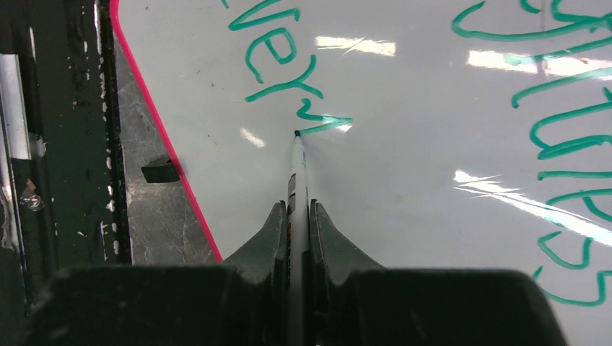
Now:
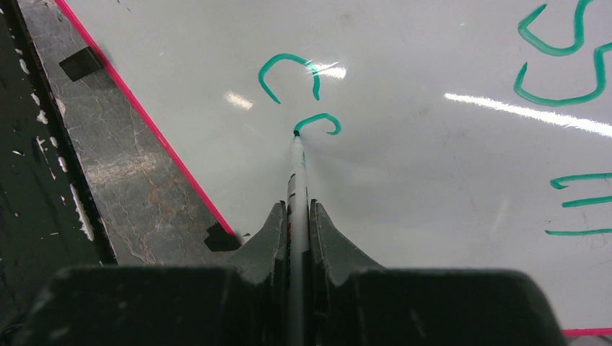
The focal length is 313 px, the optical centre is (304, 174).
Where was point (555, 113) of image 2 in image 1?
[561, 307]
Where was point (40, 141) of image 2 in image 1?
[103, 226]
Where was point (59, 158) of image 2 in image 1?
[114, 241]
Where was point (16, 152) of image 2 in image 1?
[81, 233]
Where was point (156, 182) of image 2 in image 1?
hidden
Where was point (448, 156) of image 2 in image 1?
hidden
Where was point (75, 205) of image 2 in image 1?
hidden
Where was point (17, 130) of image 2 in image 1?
[87, 215]
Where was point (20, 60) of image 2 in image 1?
[107, 158]
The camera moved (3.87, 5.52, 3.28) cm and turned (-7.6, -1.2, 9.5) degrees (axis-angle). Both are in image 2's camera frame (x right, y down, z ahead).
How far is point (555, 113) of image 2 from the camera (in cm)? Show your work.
Same point in image 1: (561, 307)
Lens distortion: small
Without the rotation = (561, 307) rotated by (7.6, 1.2, -9.5) degrees = (577, 219)
Disparity in y = 219 − 113 = 106 px
Pixels from centre = 219 − 174 = 45 px
Depth = (focal length × move down − pixels from centre × move ahead) / disparity = (313 × 5.52 − 45 × 3.28) / 106 = (1727.76 − 147.6) / 106 = 1580.16 / 106 = 14.9 cm
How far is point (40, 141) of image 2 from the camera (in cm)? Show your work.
Same point in image 1: (103, 226)
Lens distortion: small
Without the rotation = (103, 226) rotated by (7.6, 1.2, -9.5) degrees = (123, 215)
Disparity in x = 123 − 40 = 83 px
Pixels from centre = 123 − 304 = -181 px
Depth = (focal length × move right − pixels from centre × move ahead) / disparity = (313 × 3.87 − (-181) × 3.28) / 83 = (1211.31 − (-593.68)) / 83 = 1804.99 / 83 = 21.7 cm
